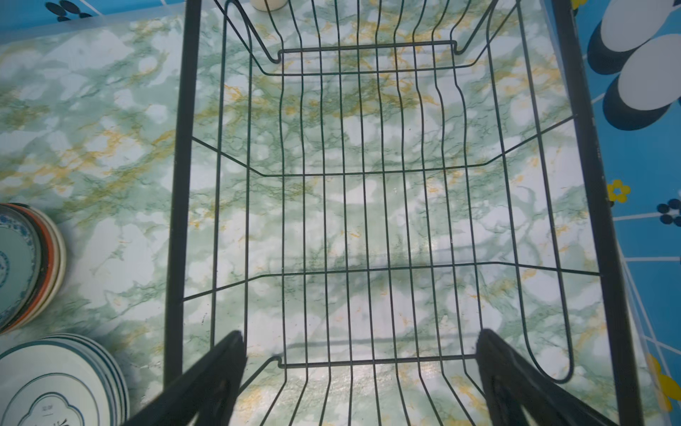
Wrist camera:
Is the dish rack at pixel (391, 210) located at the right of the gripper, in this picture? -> yes
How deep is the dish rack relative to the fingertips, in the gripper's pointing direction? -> 22.3 centimeters
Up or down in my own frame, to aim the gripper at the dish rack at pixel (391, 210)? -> down
